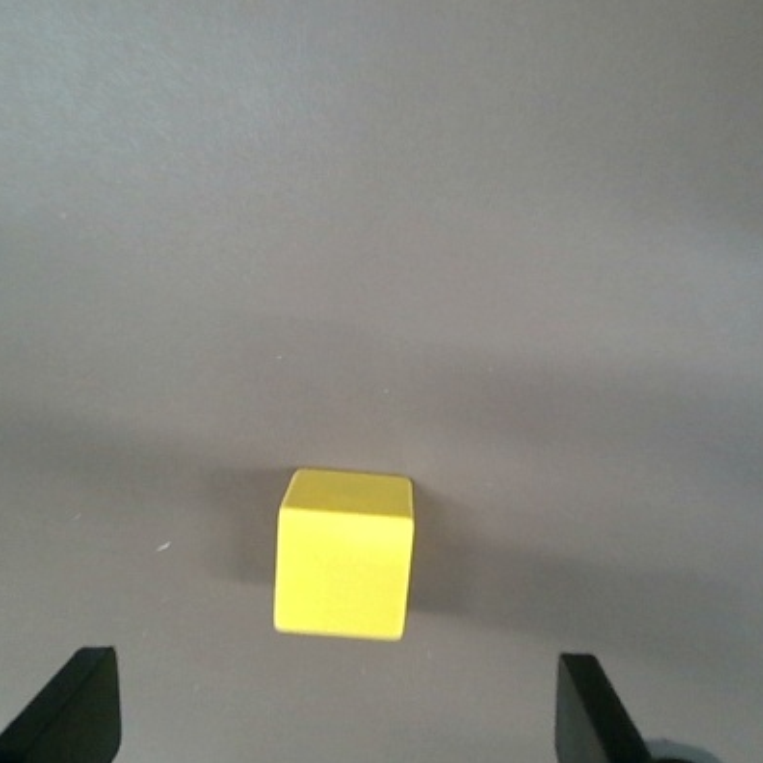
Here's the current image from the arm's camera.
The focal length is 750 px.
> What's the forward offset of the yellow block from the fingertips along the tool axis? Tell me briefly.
Estimated 11.2cm.
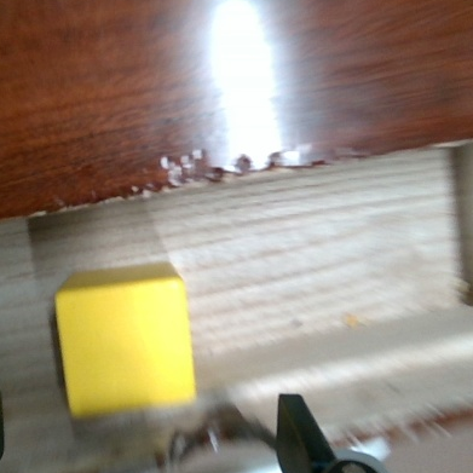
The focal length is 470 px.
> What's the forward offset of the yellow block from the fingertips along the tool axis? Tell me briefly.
Estimated 1.8cm.
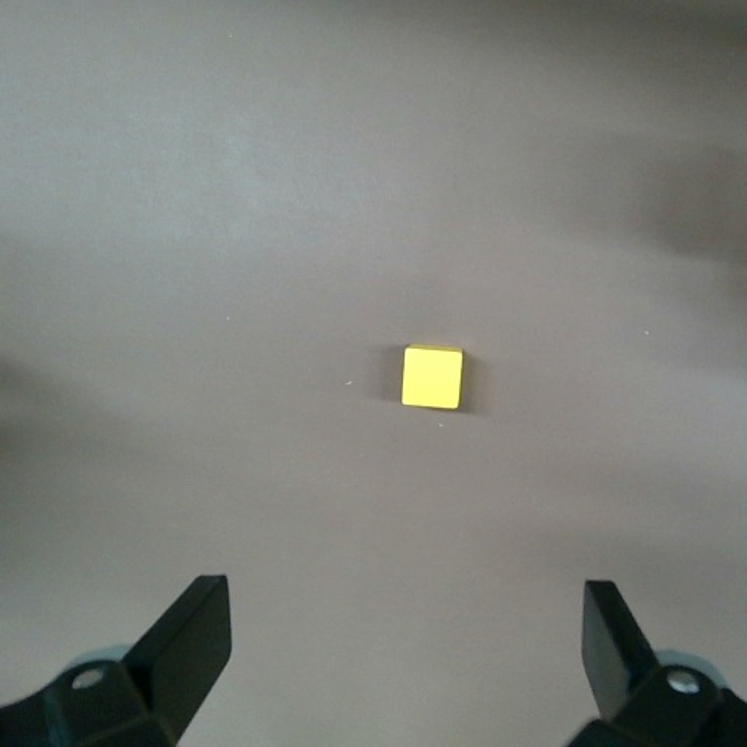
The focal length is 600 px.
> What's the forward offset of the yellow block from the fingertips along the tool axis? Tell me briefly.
Estimated 36.5cm.
